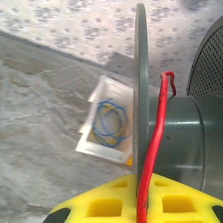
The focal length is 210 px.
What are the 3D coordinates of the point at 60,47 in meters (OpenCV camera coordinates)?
(-0.137, -0.174, 0.584)

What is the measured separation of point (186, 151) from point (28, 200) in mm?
389

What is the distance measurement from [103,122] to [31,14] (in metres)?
0.303

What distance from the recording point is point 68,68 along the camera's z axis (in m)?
0.581

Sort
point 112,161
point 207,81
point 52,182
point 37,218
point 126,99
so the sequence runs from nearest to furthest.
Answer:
point 207,81
point 37,218
point 52,182
point 112,161
point 126,99

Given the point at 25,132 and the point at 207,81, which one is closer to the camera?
the point at 207,81

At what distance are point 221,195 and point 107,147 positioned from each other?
36.5 cm

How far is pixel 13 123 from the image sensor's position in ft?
1.530

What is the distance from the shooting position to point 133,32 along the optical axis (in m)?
0.520

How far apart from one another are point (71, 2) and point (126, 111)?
290mm

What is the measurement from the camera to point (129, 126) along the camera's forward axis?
52.5 centimetres

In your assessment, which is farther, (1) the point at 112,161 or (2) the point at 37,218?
(1) the point at 112,161

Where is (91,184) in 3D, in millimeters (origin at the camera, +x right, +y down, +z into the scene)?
(-44, 164, 479)

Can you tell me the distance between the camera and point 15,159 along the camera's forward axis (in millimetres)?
442

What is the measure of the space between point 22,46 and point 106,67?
23.3 cm

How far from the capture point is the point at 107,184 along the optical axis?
0.264ft

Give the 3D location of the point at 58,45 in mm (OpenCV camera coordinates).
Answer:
(-142, -178, 579)

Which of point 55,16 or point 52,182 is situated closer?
point 52,182

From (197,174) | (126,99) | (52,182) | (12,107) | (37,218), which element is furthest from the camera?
(126,99)

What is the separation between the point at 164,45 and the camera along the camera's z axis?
548 millimetres

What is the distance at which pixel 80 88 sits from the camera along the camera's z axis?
0.570 meters

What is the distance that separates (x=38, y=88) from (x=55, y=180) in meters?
0.216

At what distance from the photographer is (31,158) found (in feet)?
1.488
